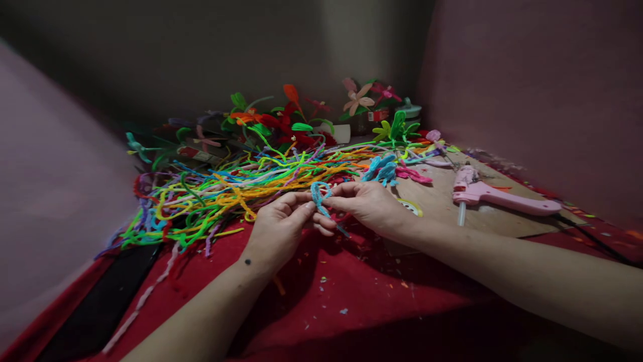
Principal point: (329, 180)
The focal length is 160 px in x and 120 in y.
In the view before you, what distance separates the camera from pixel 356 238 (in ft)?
0.784

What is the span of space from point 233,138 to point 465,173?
553 mm

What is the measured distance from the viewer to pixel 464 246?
14.6cm

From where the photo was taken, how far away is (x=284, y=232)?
0.164 m

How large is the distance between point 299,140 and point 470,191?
1.212 ft

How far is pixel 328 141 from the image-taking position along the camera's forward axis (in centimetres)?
48.0

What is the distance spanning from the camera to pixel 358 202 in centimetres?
18.3

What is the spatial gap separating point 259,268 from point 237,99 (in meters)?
0.455

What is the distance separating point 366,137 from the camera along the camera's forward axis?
1.625 feet

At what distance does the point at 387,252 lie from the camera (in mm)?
216

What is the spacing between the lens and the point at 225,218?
29.8 centimetres

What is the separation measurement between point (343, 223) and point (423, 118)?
1.388 feet

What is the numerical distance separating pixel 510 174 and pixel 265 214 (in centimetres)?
41.7

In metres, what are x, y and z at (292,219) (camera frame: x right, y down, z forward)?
(-0.042, 0.058, 0.180)

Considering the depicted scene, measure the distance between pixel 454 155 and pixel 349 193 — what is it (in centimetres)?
30.7

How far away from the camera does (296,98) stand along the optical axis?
412 mm

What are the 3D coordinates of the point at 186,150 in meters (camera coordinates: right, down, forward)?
(-0.373, -0.105, 0.415)

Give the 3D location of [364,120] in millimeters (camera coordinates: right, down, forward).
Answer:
(113, -259, 515)
